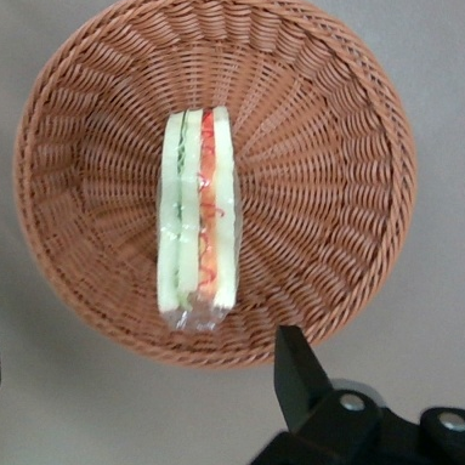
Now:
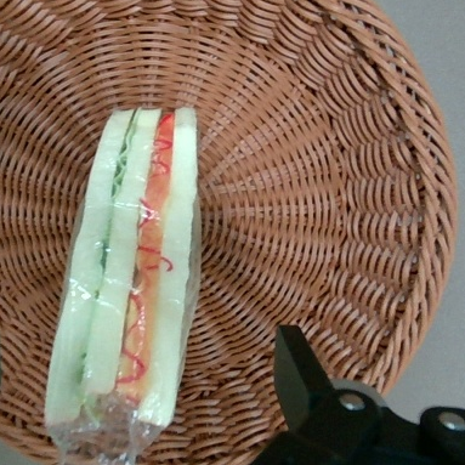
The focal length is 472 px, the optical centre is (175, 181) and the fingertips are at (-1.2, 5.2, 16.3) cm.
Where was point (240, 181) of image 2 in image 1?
[264, 152]
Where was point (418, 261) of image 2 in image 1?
[393, 193]
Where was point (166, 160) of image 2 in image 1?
[211, 145]
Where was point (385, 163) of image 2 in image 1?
[364, 126]
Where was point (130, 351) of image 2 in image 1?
[204, 266]
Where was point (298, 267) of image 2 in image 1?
[313, 208]
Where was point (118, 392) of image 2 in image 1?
[200, 290]
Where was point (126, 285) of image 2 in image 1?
[196, 228]
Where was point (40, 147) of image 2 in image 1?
[121, 145]
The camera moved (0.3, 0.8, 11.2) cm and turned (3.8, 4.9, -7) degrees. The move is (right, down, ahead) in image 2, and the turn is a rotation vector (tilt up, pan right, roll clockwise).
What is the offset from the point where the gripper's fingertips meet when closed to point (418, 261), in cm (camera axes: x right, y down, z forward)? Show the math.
Match in image 1: (393, 193)
Lens distortion: small
Corrected for the turn = (393, 193) rotated by (-3.8, -4.9, 7) degrees = (342, 247)
Shift in x = 342 − 418 = -76 px
Pixels from centre = 342 − 175 = 167 px
Depth = (focal length × move right − pixels from centre × move ahead) ÷ shift = (472 × 0.3 − 167 × 11.2) ÷ (-76) = (141.6 − 1870.4) ÷ (-76) = -1728.8 ÷ (-76) = 22.7 cm
Right of the camera = (x − centre x) × depth ÷ focal length = (418 − 175) × 22.7 ÷ 472 = 11.7 cm
Down from the camera = (y − centre y) × depth ÷ focal length = (261 − 181) × 22.7 ÷ 472 = 3.8 cm
From the fingertips = (right, down, depth) − fingertips = (11.7, 3.8, 22.7) − (-1.2, 5.2, 16.3) = (12.9, -1.4, 6.4) cm
Between the fingers? no
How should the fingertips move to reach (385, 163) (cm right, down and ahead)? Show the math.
Match in image 1: (364, 126)
Lens distortion: small
Corrected for the turn = (364, 126) rotated by (-3.8, -4.9, 7) degrees = (321, 179)
Shift in x = 321 − 385 = -64 px
Pixels from centre = 321 − 175 = 146 px
Depth = (focal length × move right − pixels from centre × move ahead) ÷ shift = (472 × 0.3 − 146 × 11.2) ÷ (-64) = (141.6 − 1635.2) ÷ (-64) = -1493.6 ÷ (-64) = 23.3 cm
Right of the camera = (x − centre x) × depth ÷ focal length = (385 − 175) × 23.3 ÷ 472 = 10.4 cm
Down from the camera = (y − centre y) × depth ÷ focal length = (163 − 181) × 23.3 ÷ 472 = -0.9 cm
From the fingertips = (right, down, depth) − fingertips = (10.4, -0.9, 23.3) − (-1.2, 5.2, 16.3) = (11.6, -6.1, 7.0) cm
Between the fingers? no
